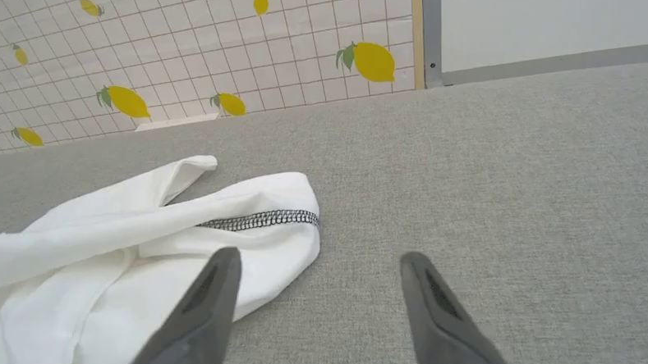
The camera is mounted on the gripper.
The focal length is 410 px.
Depth estimate for the spot at (368, 351), please. Answer in a sentence.
The z-distance from the camera to the spot at (368, 351) is 6.8 inches.

Find the distance between the spot at (122, 43) and the camera. Answer in a sentence.
Relative to the camera, the spot at (122, 43) sits at a depth of 35.0 inches.

Looking at this photo, what's the depth of the spot at (498, 314)? Answer in a sentence.
Looking through the camera, the spot at (498, 314) is about 7.0 inches away.

Determine whether the spot at (555, 116) or the spot at (337, 25) is closer to the camera. Answer in a sentence.
From the camera's viewpoint, the closer of the spot at (555, 116) and the spot at (337, 25) is the spot at (555, 116).

dist the spot at (459, 243) to the spot at (368, 351)? Answer in a sentence.
As the crow flies, the spot at (459, 243) to the spot at (368, 351) is 3.0 inches.

Estimate the distance from the camera to the spot at (626, 203). Answer in a sentence.
From the viewpoint of this photo, the spot at (626, 203) is 8.6 inches away.

Could you estimate how far the spot at (459, 243) is from the camera? Answer in a sentence.
From the lens, the spot at (459, 243) is about 8.4 inches away.

how far the spot at (626, 203) from the spot at (555, 116)
Answer in a sentence.
The direct distance between the spot at (626, 203) and the spot at (555, 116) works out to 4.0 inches.

